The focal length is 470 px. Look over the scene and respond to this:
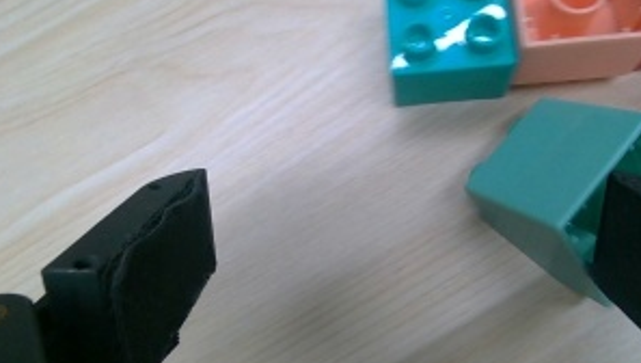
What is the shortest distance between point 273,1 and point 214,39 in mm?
23

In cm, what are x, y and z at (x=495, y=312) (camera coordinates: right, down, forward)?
(4.4, 3.3, 11.4)

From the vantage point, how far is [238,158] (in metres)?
0.142

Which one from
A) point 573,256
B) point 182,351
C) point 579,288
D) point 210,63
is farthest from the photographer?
point 210,63

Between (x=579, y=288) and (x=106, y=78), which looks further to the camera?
(x=106, y=78)

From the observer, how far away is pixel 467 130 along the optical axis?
128 mm

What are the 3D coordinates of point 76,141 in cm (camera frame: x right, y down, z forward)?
(-7.7, -1.3, 15.6)

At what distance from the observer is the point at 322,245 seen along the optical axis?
0.422 feet

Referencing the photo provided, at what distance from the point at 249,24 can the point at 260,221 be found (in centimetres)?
6.6

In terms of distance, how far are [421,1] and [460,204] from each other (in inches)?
2.14

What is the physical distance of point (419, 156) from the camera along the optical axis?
12.9 centimetres

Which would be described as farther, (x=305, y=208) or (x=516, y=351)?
(x=305, y=208)

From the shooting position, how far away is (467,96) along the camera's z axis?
127 mm

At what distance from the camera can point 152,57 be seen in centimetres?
15.9

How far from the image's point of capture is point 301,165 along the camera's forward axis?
137 mm

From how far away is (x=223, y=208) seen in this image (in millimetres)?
138

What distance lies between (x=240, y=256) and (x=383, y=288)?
4.1cm

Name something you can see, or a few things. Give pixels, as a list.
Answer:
- green block (564,176)
